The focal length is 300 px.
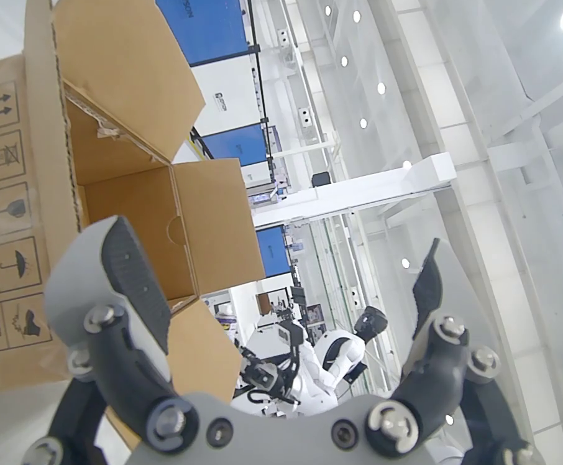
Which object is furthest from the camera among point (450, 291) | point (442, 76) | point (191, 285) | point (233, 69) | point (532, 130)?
point (442, 76)

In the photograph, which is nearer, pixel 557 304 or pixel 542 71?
pixel 542 71

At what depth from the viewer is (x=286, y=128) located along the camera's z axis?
6.651 m

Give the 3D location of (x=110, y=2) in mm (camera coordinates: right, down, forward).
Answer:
(-143, -192, 231)

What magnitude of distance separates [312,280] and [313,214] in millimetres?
2038

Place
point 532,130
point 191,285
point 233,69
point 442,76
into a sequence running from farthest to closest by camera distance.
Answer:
point 442,76, point 532,130, point 233,69, point 191,285

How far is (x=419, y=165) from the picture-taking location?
5.049 m

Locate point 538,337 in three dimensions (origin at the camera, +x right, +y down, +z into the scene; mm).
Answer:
(3952, 1632, 4399)

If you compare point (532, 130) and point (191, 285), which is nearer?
point (191, 285)

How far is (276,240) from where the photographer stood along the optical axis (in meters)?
6.899

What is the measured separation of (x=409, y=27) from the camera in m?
4.705

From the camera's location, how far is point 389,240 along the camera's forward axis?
22.833 feet

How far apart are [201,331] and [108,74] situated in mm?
332

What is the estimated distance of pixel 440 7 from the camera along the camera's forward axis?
4455 mm

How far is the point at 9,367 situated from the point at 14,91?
0.644 ft

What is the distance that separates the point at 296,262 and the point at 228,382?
23.053 feet

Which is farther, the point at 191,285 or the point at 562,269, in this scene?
the point at 562,269

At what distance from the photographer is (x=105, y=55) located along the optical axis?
254mm

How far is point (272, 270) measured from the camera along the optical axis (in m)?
6.846

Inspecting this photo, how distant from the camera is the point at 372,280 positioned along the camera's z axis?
7.052 meters

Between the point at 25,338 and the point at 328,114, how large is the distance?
7570 mm

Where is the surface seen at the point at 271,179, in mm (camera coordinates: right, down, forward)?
(-177, -1014, 5692)

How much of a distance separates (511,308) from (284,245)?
168.14 inches
